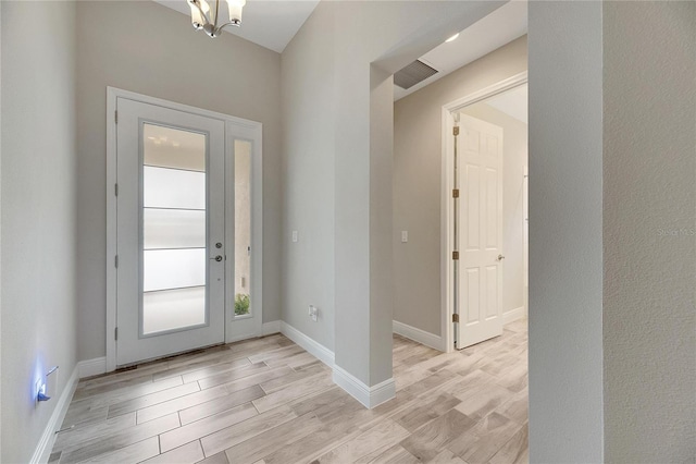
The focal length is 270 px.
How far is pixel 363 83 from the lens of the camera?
1912 mm

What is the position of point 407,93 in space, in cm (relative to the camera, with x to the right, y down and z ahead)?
(69, -161, 317)

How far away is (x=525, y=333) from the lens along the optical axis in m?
3.17

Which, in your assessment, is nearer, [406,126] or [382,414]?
[382,414]

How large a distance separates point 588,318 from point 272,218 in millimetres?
2878

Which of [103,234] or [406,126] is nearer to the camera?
[103,234]

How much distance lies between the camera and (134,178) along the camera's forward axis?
8.05 ft

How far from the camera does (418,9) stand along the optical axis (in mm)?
1533

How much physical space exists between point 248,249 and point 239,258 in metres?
0.13

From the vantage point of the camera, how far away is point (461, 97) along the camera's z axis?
2697 millimetres

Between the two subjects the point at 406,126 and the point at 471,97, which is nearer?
the point at 471,97

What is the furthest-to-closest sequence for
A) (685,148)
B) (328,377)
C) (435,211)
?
(435,211)
(328,377)
(685,148)

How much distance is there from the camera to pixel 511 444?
1.54 m

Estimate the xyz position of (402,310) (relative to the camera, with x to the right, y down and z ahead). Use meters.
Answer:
(0.65, 0.94, 3.24)

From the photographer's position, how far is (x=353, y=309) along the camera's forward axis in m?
2.00

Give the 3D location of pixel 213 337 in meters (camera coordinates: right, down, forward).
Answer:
(-1.39, 1.08, 2.82)

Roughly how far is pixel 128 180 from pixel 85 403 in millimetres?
1738

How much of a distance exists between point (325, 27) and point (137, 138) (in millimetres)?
1989

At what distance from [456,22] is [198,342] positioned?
10.8 ft

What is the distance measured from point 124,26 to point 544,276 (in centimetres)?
362

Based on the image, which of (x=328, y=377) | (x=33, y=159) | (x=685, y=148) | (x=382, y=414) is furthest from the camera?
(x=328, y=377)

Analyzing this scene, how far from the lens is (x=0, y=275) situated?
3.39 feet

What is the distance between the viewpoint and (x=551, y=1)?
99 centimetres
